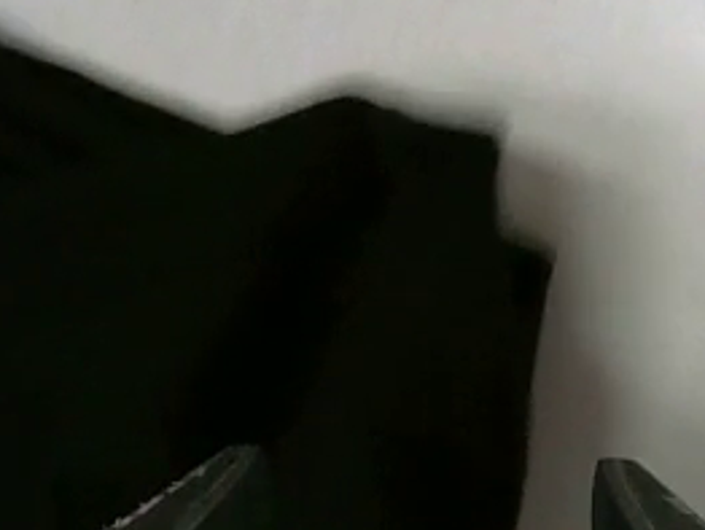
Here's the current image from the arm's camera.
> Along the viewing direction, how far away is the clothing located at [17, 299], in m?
Its depth is about 0.262 metres.
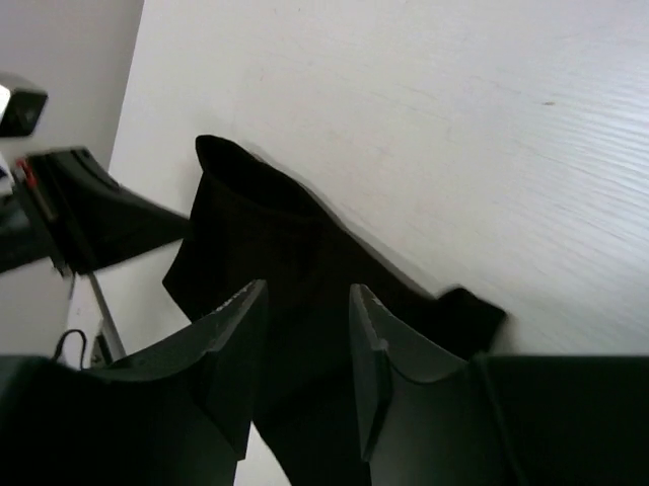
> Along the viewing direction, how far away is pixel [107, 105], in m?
Its depth is about 0.661 metres.
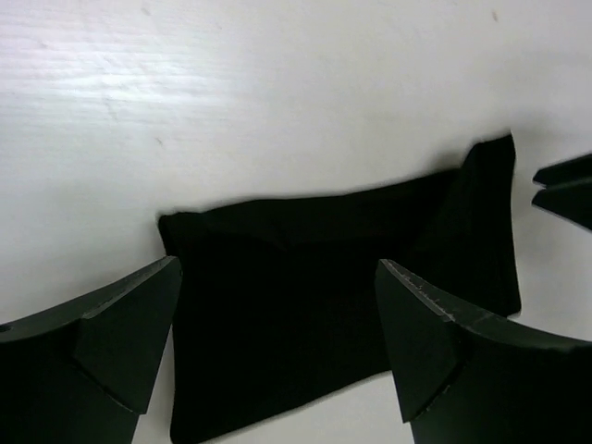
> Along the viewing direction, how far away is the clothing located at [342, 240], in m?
Its depth is about 0.267 metres.
